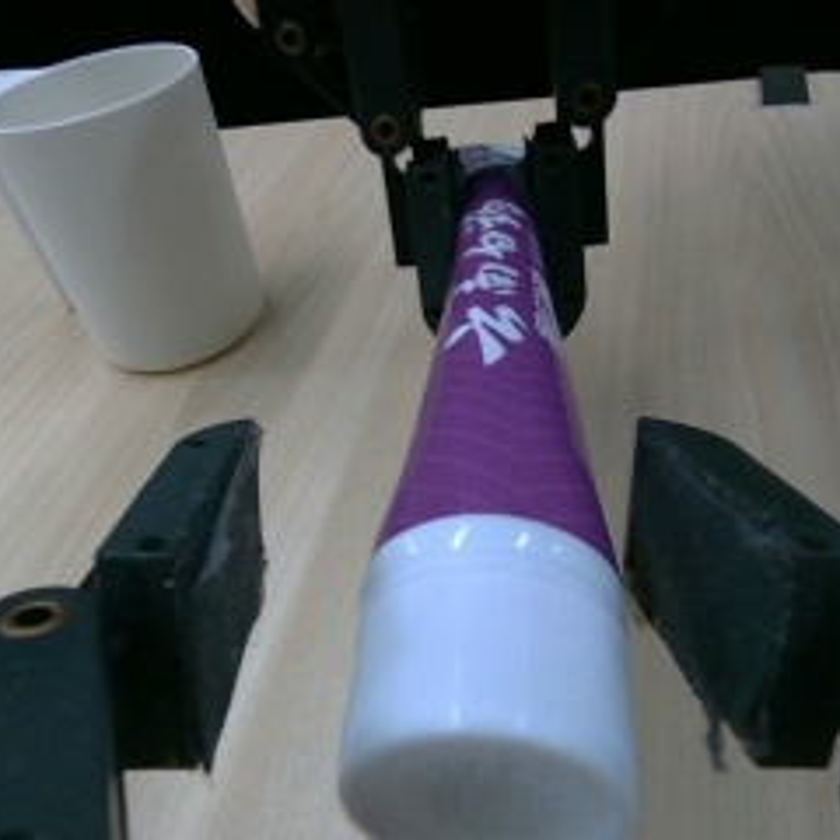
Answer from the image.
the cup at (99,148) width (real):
7 cm.
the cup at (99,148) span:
12 cm.
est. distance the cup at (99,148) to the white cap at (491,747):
22 cm.
